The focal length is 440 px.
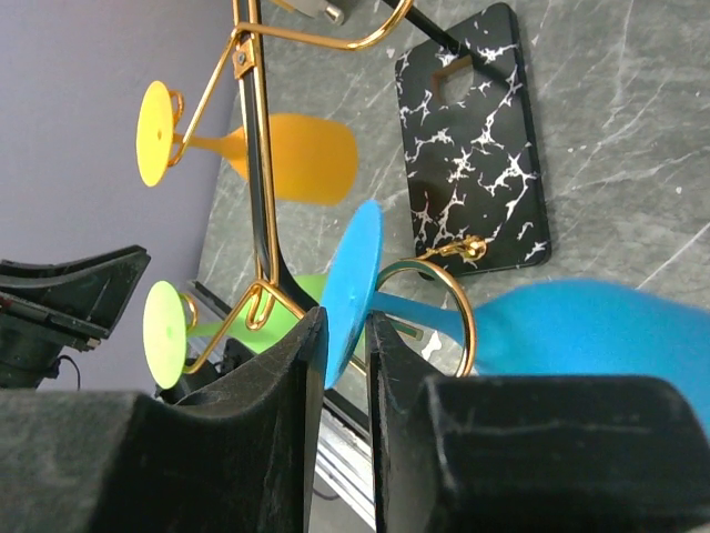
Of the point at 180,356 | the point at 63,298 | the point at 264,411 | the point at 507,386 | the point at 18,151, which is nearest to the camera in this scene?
the point at 507,386

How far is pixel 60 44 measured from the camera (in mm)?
585

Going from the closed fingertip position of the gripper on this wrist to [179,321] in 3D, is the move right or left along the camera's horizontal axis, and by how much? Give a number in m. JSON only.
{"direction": "left", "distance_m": 0.122}

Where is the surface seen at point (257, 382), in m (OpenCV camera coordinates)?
(-0.021, 0.023, 0.085)

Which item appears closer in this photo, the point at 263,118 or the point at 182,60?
the point at 263,118

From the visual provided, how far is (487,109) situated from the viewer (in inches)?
16.96

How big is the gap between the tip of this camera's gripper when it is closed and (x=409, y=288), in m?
0.364

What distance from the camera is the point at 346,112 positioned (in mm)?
580

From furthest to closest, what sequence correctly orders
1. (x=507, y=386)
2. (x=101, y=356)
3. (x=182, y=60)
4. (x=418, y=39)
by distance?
(x=101, y=356) > (x=182, y=60) > (x=418, y=39) > (x=507, y=386)

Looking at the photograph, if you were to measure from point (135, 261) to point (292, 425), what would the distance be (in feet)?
1.310

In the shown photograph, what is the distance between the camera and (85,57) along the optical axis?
61.0 cm

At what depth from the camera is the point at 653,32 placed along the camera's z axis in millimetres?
357

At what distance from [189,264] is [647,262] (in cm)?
75.0

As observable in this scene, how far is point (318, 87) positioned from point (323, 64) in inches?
1.21

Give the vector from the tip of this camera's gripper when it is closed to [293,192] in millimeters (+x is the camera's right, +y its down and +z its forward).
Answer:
(-59, -79, 237)

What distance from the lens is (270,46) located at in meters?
0.691

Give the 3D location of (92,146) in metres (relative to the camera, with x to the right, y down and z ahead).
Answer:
(-0.410, -0.178, 0.655)

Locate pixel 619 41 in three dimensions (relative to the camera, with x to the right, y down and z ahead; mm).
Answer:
(222, -192, 374)

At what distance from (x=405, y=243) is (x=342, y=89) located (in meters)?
0.237

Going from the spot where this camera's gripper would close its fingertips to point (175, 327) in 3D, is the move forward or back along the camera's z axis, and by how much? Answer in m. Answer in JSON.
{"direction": "forward", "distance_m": 0.151}

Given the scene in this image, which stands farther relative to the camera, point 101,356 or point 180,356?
point 101,356

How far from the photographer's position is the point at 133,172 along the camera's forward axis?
2.331 feet

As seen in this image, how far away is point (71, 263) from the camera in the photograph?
41.6 centimetres

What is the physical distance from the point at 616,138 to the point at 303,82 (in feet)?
1.421

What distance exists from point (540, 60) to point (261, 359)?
0.431 metres

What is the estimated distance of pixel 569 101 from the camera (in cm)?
39.9

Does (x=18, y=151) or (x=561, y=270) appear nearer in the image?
(x=561, y=270)
